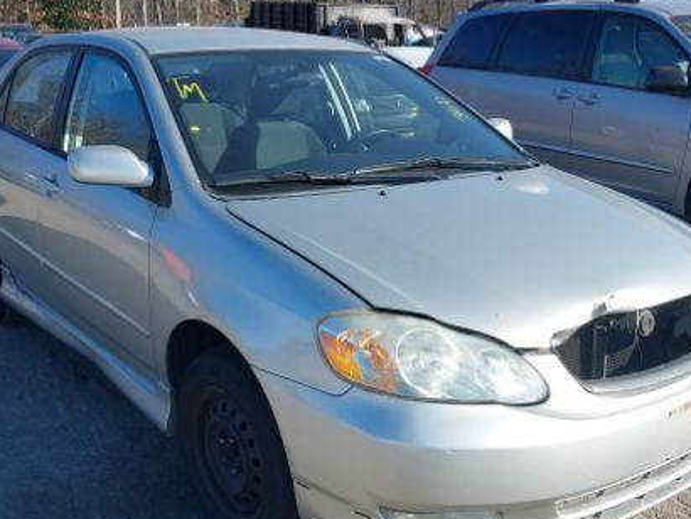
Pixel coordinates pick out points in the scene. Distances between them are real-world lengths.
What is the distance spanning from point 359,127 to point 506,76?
4.37m

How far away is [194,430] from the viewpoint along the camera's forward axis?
3291mm

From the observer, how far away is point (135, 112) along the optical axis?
3836 mm

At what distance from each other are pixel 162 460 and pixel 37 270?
4.20 feet

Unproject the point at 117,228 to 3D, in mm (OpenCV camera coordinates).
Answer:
(-879, -119, 3658)

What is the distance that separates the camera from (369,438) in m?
2.53

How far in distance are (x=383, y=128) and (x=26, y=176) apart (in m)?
1.74

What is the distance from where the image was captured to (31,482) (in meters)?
3.64

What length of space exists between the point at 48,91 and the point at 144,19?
4036cm

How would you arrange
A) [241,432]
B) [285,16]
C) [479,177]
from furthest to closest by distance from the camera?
[285,16] > [479,177] > [241,432]

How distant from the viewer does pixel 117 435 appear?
4.05 meters

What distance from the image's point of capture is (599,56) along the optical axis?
755cm

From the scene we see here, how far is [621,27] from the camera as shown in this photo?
7487 millimetres

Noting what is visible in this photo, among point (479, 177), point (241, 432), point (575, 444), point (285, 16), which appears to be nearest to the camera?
point (575, 444)

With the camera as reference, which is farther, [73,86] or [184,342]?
[73,86]

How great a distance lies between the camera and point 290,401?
8.88ft

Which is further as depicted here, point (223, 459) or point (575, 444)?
point (223, 459)

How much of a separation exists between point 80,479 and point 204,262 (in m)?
1.17

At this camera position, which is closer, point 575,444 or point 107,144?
point 575,444

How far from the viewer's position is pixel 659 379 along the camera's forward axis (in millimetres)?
2859

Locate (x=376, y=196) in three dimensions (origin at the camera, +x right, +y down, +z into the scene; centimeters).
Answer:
(11, -23, 349)

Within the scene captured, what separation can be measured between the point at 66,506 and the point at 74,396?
1060 millimetres

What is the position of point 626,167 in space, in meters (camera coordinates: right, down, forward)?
(2.14, -0.70, 7.28)
